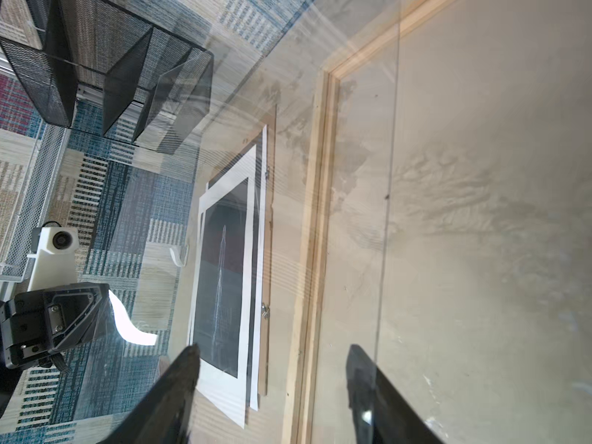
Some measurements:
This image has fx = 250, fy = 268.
Please determine how far apart pixel (24, 347) and pixel (66, 190) are. I need it in m. Digits only. Answer: 0.569
Would pixel (23, 410) be farther from the viewpoint than pixel (305, 135)? Write 1 for yes and 0 for no. Answer: 1
How much distance separates the camera from pixel (302, 202)? I need it in m. Digits only. Answer: 0.318
Please compute the straight-line distance between pixel (150, 244) and pixel (23, 410). I need it in m. Digits only. Answer: 0.469
